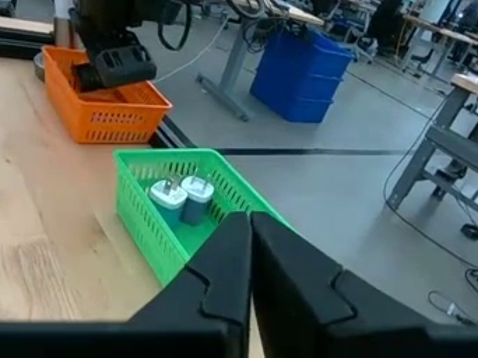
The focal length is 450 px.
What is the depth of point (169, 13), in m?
0.476
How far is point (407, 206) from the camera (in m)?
2.668
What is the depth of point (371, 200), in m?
2.576
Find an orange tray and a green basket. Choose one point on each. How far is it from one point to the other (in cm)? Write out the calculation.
Orange tray: pixel (115, 115), depth ≈ 48.4 cm
Green basket: pixel (147, 165), depth ≈ 41.4 cm
Difference in the image plane ≈ 6.7 cm
Depth difference = 48.4 - 41.4 = 7.0 cm
Distance = √(difference in the image plane² + depth difference²) = √(6.7² + 7.0²) = 9.7 cm
